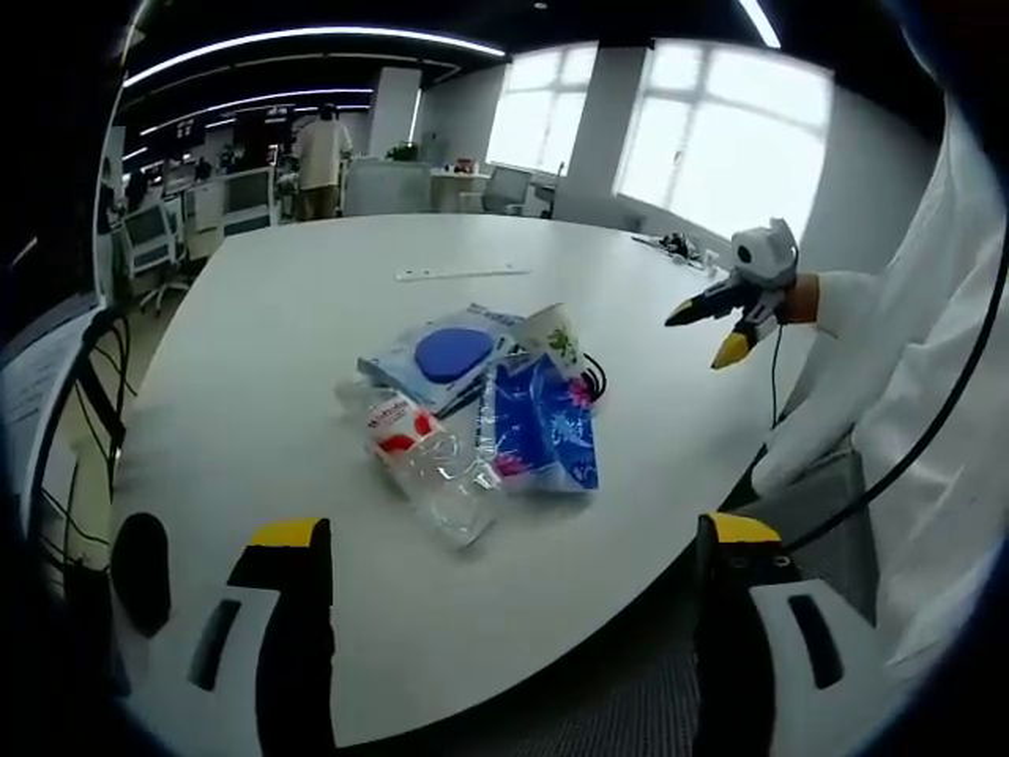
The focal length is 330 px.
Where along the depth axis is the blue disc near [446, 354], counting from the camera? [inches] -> Estimated at 14.8in.
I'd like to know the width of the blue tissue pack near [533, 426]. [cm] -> It's about 10.9cm across.
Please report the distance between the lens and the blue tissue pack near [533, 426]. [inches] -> Close to 10.9in.
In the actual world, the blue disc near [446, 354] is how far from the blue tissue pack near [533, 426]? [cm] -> Straight line: 15.2cm.
